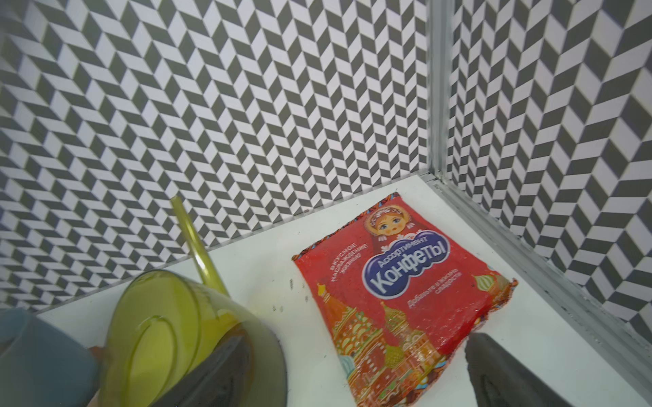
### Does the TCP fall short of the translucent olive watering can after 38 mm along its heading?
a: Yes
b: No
a

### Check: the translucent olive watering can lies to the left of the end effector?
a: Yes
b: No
a

